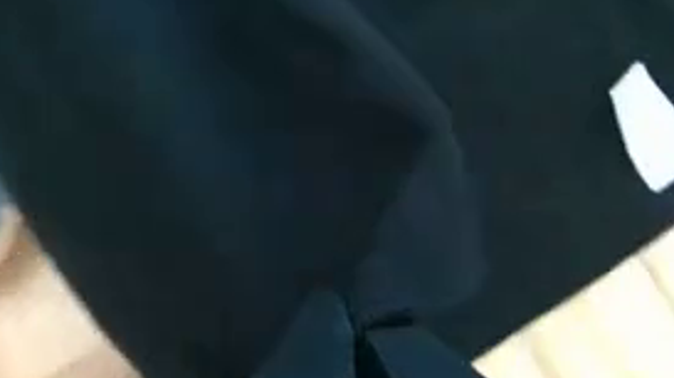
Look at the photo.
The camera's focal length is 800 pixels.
Question: Depth of the spot at x=581, y=287 from the viewer?
Options: 17.7 cm | 29.1 cm | 10.8 cm | 6.5 cm
Answer: 29.1 cm

Question: Depth of the spot at x=672, y=238 from the viewer?
Options: 61.7 cm | 20.6 cm | 42.8 cm | 29.7 cm
Answer: 29.7 cm

Question: Depth of the spot at x=477, y=349 from the viewer?
Options: 28.2 cm | 15.7 cm
Answer: 28.2 cm

Question: Depth of the spot at x=67, y=352 from the viewer?
Options: 3.0 cm | 27.3 cm | 13.0 cm | 6.2 cm
Answer: 27.3 cm

Question: Depth of the spot at x=583, y=226 from the viewer?
Options: 29.4 cm | 61.4 cm
Answer: 29.4 cm

